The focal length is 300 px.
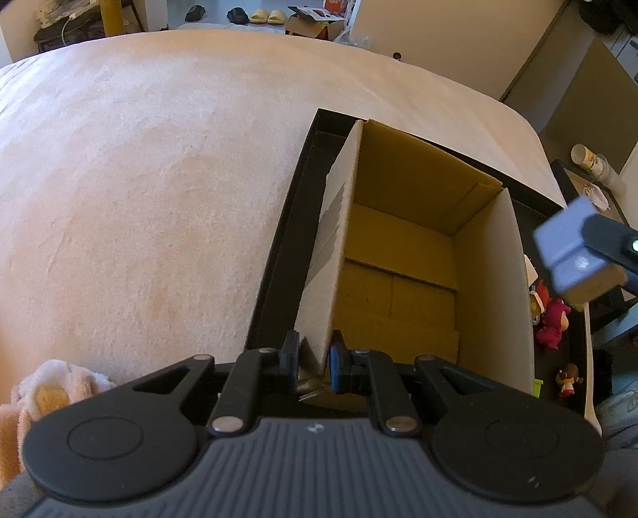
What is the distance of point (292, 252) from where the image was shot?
26.3cm

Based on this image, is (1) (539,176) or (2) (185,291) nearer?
(2) (185,291)

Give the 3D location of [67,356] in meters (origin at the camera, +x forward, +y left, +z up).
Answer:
(0.188, 0.222, -0.079)

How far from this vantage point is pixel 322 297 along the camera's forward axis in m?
0.154

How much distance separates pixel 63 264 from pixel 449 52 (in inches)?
66.13

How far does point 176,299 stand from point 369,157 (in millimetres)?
201

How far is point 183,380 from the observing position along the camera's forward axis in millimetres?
75

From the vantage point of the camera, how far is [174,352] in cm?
21.3

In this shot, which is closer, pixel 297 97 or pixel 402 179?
pixel 402 179

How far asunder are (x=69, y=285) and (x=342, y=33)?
1430 millimetres

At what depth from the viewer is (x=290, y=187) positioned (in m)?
0.268

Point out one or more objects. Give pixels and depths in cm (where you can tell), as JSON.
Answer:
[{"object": "open cardboard box", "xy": [403, 255], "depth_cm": 26.4}, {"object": "pink bed cover", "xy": [140, 179], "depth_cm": 27.0}, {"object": "black tray", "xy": [279, 247], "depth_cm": 26.0}, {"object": "plush toy", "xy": [48, 391]}]

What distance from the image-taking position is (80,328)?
0.200 meters

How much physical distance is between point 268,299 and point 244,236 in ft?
0.214

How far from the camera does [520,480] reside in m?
0.035

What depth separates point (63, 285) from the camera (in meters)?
0.210

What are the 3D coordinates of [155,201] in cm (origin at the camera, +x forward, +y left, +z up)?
(26.3, 16.2, 6.9)

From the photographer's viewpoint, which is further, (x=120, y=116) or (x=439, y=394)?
(x=120, y=116)
